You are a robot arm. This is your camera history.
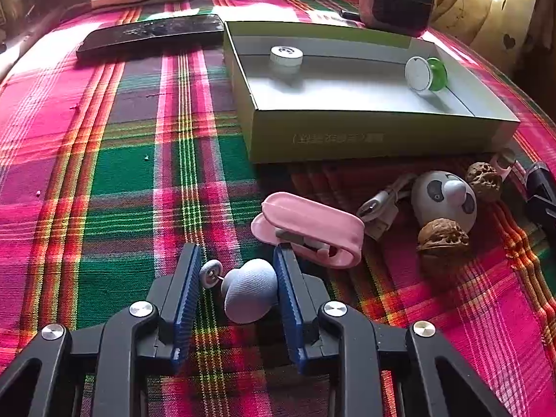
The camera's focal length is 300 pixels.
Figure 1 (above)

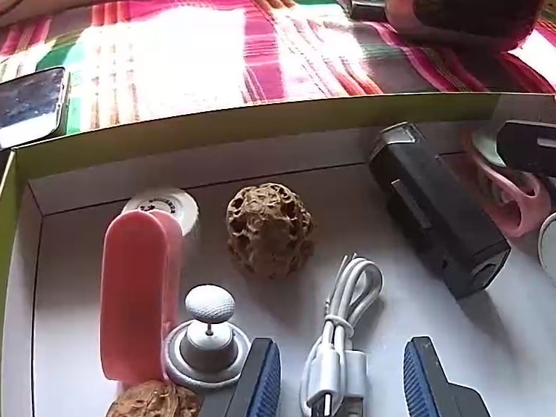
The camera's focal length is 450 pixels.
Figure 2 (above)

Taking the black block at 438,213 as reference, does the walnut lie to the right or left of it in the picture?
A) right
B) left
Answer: B
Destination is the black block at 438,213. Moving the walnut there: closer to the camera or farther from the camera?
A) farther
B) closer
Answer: A
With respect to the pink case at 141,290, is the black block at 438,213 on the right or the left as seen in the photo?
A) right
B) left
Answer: A
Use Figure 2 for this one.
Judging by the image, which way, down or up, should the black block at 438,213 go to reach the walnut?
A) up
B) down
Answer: B
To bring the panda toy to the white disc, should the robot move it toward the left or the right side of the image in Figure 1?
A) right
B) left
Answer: B
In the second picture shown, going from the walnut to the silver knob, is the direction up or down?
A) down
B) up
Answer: B
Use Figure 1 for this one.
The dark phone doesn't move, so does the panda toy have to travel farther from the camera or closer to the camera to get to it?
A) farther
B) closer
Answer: A
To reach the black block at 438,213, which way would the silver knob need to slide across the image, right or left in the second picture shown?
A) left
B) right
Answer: B
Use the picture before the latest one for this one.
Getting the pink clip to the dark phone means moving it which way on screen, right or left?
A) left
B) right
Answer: A
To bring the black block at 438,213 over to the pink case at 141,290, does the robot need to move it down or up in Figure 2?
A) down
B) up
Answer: A
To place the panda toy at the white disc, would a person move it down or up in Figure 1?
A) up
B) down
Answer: B
